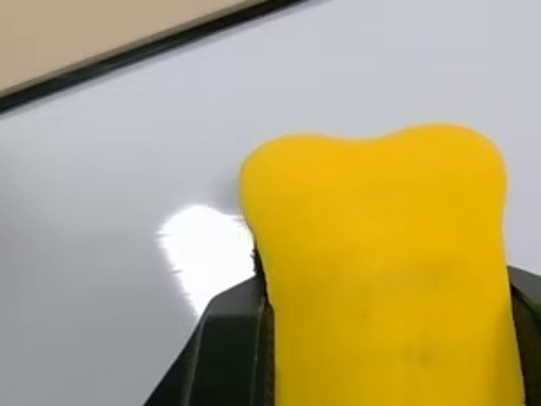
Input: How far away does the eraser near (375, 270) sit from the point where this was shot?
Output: roughly 8.4 cm
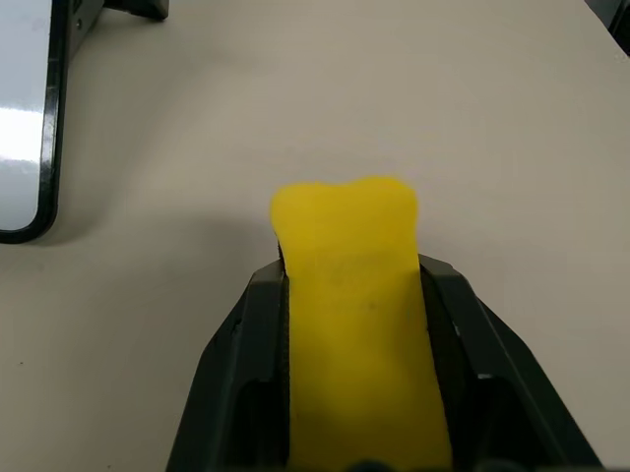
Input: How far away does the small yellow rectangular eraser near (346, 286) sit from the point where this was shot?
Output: roughly 8.3 cm
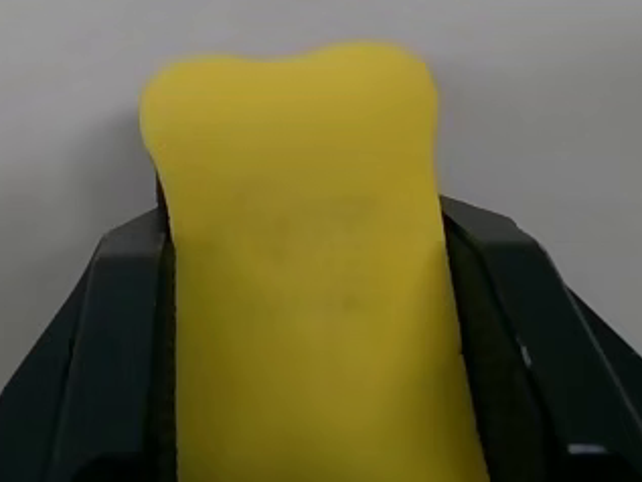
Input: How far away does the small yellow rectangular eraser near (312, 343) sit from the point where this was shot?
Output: roughly 8.5 cm
